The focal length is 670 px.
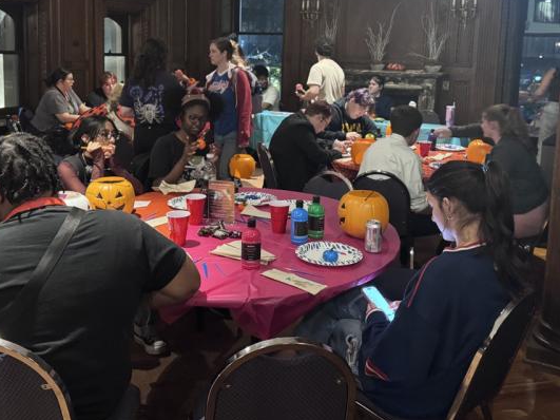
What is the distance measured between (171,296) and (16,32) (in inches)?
265

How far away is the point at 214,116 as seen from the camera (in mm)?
5730

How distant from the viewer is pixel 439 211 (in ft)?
7.04

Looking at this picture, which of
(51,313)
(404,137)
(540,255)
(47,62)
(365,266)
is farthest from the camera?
(47,62)

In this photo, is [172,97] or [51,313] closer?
[51,313]

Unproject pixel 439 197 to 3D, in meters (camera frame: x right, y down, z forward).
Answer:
(0.50, -0.04, 2.13)

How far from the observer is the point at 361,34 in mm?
9151

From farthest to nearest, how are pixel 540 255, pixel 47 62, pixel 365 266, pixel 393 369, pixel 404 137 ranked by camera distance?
pixel 47 62 → pixel 540 255 → pixel 404 137 → pixel 365 266 → pixel 393 369

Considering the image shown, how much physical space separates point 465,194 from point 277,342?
0.85m

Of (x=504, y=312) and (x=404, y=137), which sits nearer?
(x=504, y=312)

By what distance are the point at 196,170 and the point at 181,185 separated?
0.17 metres

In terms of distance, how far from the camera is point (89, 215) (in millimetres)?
1676

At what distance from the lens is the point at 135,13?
9.05 metres

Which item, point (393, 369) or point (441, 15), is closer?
point (393, 369)

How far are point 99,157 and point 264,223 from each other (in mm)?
893

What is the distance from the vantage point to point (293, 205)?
330 cm

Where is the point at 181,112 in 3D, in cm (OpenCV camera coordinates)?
(-58, -57, 392)

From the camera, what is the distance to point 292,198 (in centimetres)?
350

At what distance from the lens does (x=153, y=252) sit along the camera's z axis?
69.4 inches

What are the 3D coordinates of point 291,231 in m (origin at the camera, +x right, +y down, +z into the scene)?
(0.05, 0.09, 2.81)

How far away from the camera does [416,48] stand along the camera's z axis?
8839mm

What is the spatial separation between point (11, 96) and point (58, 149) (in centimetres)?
468

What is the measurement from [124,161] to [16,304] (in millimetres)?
4102
